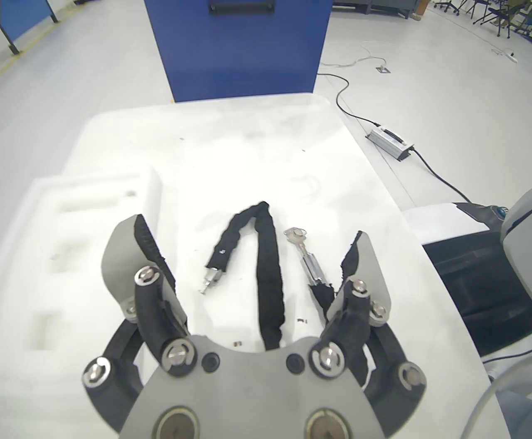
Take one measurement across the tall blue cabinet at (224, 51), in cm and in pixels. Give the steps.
Real size ≈ 40.1 cm
Edges: (158, 51), (322, 51)
Size in the image = 322 - 158 = 164 px
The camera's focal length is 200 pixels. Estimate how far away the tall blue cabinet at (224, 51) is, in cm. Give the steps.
Distance from the camera = focal length · real size / size in the image = 200 · 40.1 / 164 = 48.9 cm
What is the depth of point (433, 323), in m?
0.234
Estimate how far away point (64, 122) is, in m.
1.450
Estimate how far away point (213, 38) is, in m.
0.435
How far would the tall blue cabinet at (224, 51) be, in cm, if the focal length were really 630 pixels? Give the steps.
Distance from the camera = focal length · real size / size in the image = 630 · 40.1 / 164 = 154.0 cm
